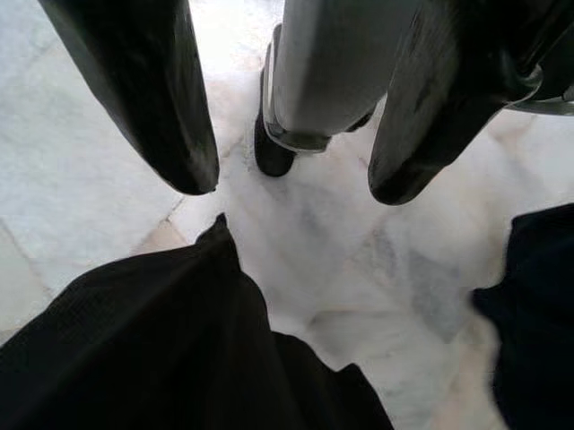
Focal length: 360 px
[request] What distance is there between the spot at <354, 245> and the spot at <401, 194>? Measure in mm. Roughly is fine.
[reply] 565 millimeters.
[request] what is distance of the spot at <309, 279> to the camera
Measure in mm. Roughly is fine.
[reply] 635 millimeters.
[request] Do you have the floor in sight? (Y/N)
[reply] Y.
